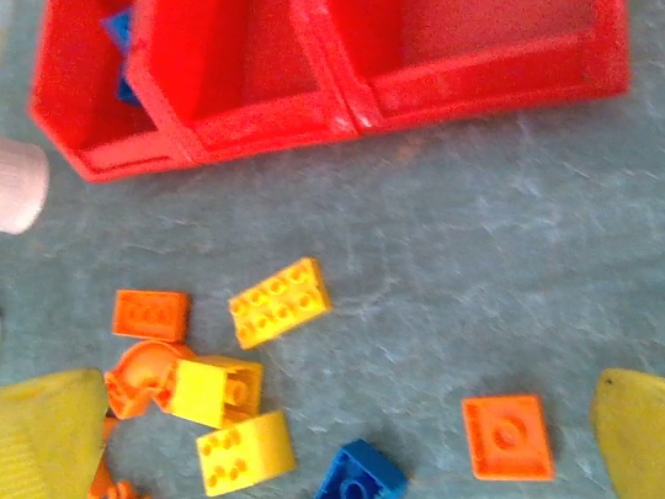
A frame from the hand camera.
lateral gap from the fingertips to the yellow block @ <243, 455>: 6 centimeters to the left.
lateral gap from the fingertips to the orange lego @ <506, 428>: 7 centimeters to the right.
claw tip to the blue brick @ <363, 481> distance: 16 centimeters.
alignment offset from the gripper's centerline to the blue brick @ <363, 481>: 1 centimeter to the right / 14 centimeters down.
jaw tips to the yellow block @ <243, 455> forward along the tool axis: 11 centimeters.
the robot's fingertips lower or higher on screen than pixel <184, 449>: Higher.
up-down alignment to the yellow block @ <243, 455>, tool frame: 16 centimeters down.
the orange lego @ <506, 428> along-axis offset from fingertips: 8 centimeters.
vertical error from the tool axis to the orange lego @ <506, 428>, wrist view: 10 centimeters down.
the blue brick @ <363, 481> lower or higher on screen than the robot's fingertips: Lower.
